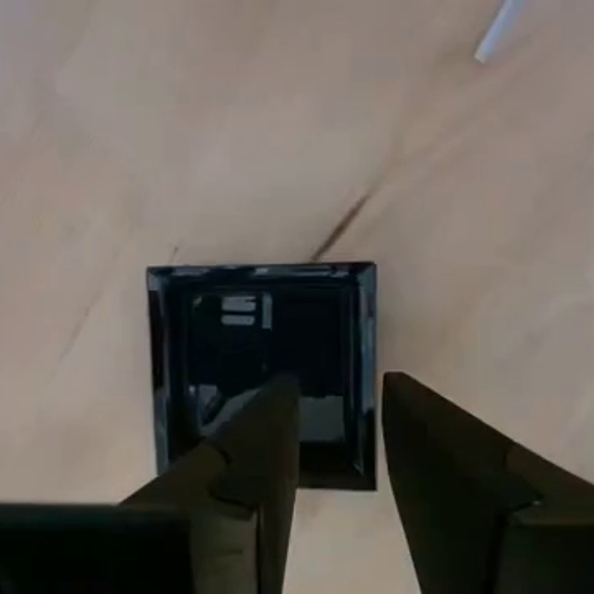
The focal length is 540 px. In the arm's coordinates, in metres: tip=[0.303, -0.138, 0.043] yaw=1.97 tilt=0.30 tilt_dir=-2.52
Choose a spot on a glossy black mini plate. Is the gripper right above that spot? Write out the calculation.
Glossy black mini plate: pixel (253, 322)
Going straight down, the gripper lands at: (320, 364)
Offset right in the picture: about -0.018 m
Offset up in the picture: about 0.011 m
Picture right, in the arm's axes = (cos(yaw), sin(yaw)) = (cos(1.97), sin(1.97)) = (-0.389, 0.921)
Picture up, in the arm's axes = (-sin(yaw), cos(yaw)) = (-0.921, -0.389)
Move = offset right * picture right + offset up * picture up = -0.018 * (-0.389, 0.921) + 0.011 * (-0.921, -0.389) = (-0.003, -0.021) m
Goal = tip + move = (0.303, -0.138) + (-0.003, -0.021) = (0.300, -0.159) m
Length of the move = sqrt((-0.003)^2 + (-0.021)^2) = 0.021 m
Lined up (within 0.02 m)? 0.021 >= 0.02, so no
